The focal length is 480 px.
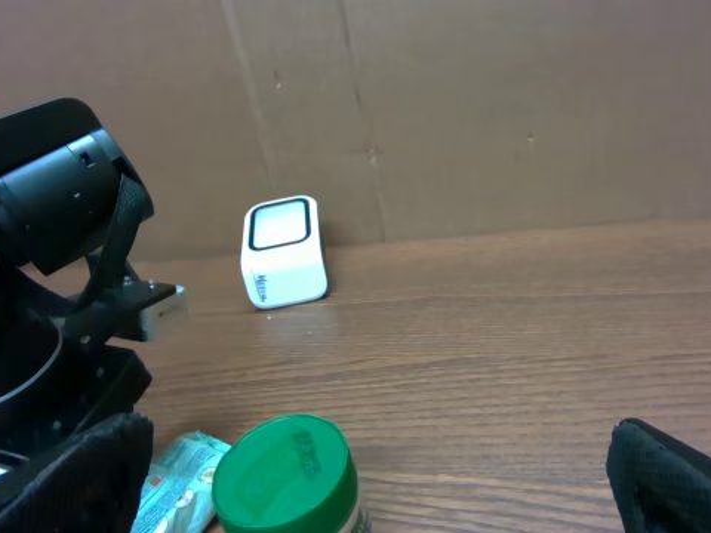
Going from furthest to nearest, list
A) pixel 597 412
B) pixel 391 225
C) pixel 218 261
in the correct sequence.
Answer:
pixel 218 261, pixel 391 225, pixel 597 412

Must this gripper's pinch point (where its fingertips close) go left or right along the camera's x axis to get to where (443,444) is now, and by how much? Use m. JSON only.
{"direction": "right", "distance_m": 0.055}

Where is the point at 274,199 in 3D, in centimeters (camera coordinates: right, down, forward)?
(-11.2, -9.4, 67.7)

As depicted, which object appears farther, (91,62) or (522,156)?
(91,62)

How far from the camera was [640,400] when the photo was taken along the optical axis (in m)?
0.320

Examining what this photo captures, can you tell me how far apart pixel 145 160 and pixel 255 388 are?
17.30 inches

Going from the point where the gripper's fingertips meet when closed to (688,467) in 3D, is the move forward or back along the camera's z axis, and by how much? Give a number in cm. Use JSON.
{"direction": "back", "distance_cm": 2.6}

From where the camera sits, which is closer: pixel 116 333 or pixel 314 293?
pixel 116 333

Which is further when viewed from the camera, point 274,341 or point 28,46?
point 28,46

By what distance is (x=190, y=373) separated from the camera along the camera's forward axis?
46.7 cm

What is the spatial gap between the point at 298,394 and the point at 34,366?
20.5 cm

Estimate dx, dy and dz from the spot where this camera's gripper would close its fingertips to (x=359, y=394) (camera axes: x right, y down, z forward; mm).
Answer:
(-1, 69, 294)

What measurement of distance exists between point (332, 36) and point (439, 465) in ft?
1.562

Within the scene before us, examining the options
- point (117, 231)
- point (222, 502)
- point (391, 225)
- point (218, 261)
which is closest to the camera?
point (222, 502)

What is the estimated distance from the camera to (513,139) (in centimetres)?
55.8

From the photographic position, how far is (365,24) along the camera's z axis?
21.38 inches

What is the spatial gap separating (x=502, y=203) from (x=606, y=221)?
127 millimetres

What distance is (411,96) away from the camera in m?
0.567

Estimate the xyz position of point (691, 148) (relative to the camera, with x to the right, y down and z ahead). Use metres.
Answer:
(0.374, -0.131, 0.512)

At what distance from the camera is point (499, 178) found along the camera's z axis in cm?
58.2

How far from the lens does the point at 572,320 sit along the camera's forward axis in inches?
16.41

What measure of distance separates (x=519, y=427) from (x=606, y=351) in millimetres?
109

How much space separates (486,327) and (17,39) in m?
0.725

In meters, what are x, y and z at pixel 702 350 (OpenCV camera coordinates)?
(0.264, 0.064, 0.349)

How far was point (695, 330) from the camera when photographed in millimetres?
371

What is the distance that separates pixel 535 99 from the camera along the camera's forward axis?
531 millimetres

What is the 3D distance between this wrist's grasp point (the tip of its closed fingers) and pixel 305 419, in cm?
16.5
